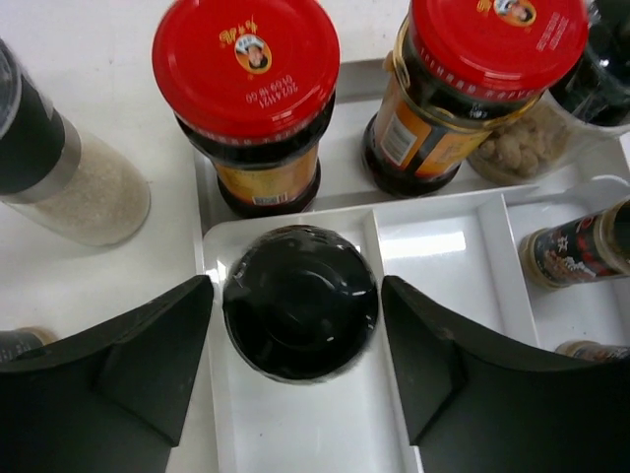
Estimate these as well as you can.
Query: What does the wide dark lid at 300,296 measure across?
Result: 53 mm or so.
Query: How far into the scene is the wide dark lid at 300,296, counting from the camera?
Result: I'd say 129 mm.
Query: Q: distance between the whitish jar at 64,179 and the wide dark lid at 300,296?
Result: Around 130 mm, point to point.
